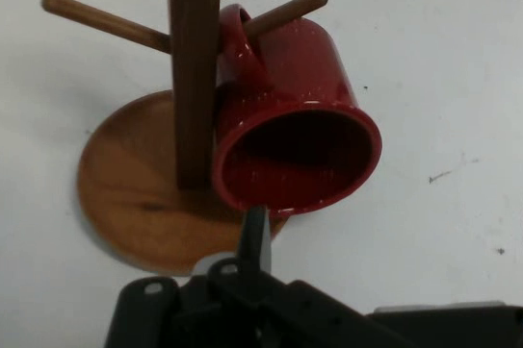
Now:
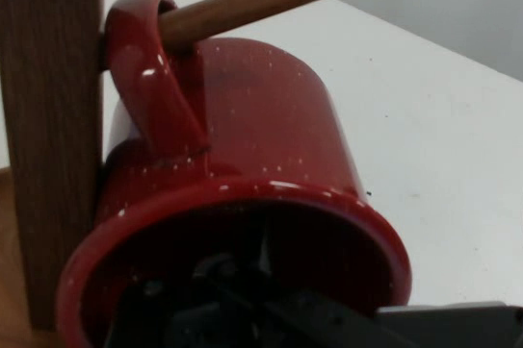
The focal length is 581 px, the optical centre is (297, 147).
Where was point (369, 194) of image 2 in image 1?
[366, 89]
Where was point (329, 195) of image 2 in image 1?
[335, 104]
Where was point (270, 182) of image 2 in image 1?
[305, 102]
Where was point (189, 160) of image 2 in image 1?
[265, 94]
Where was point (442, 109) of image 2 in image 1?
[417, 14]
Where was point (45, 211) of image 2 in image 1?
[190, 125]
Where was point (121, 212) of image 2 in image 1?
[240, 124]
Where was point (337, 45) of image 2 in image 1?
out of view
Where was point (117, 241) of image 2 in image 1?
[239, 137]
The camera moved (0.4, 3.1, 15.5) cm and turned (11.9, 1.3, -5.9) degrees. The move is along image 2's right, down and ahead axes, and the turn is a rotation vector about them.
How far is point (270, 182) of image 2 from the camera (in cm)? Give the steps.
Match in image 1: (305, 102)
Lens distortion: small
Corrected for the turn = (305, 102) rotated by (-11.9, -1.3, 5.9) degrees = (290, 223)
Disparity in y = 223 − 182 = 41 px
Pixels from centre = 223 − 147 = 76 px
Depth = (focal length × move down − pixels from centre × move ahead) ÷ disparity = (581 × 3.1 − 76 × 15.5) ÷ 41 = (1801.1 − 1178) ÷ 41 = 623.1 ÷ 41 = 15.2 cm
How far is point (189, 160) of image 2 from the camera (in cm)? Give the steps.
Match in image 1: (265, 94)
Lens distortion: small
Corrected for the turn = (265, 94) rotated by (-11.9, -1.3, 5.9) degrees = (251, 211)
Disparity in x = 251 − 189 = 62 px
Pixels from centre = 251 − 297 = -46 px
Depth = (focal length × move right − pixels from centre × move ahead) ÷ disparity = (581 × 0.4 − (-46) × 15.5) ÷ 62 = (232.4 − (-713)) ÷ 62 = 945.4 ÷ 62 = 15.2 cm
